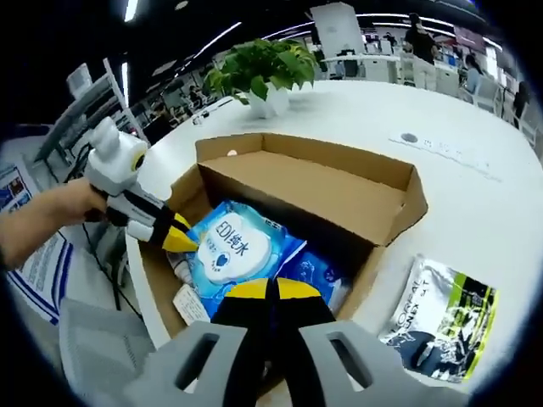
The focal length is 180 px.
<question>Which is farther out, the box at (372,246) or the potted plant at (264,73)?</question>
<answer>the potted plant</answer>
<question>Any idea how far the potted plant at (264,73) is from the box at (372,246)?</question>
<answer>53.2cm</answer>
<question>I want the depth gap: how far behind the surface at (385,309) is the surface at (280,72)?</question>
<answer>30.6cm</answer>
